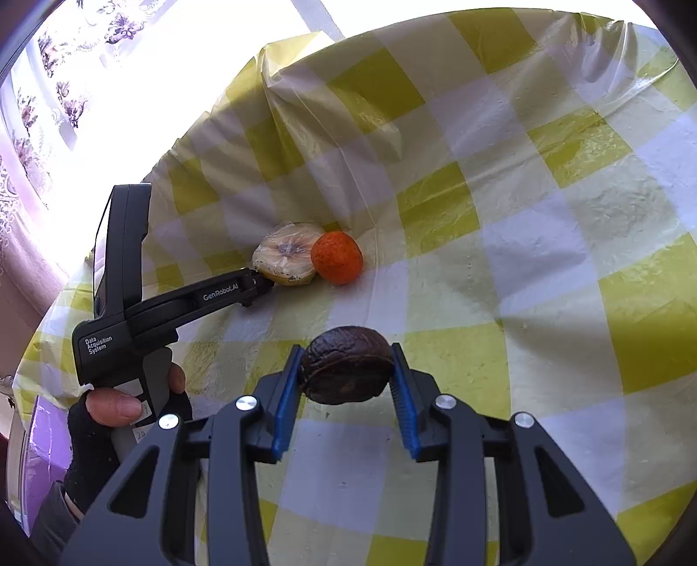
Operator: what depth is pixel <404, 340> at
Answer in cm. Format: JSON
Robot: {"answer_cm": 15}
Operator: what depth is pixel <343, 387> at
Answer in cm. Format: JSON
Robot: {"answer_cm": 10}
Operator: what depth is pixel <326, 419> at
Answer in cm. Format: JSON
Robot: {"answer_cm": 14}
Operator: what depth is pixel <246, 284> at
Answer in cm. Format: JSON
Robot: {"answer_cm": 18}
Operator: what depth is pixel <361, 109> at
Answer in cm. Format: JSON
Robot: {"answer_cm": 17}
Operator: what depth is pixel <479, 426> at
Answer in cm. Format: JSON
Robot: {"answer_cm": 6}
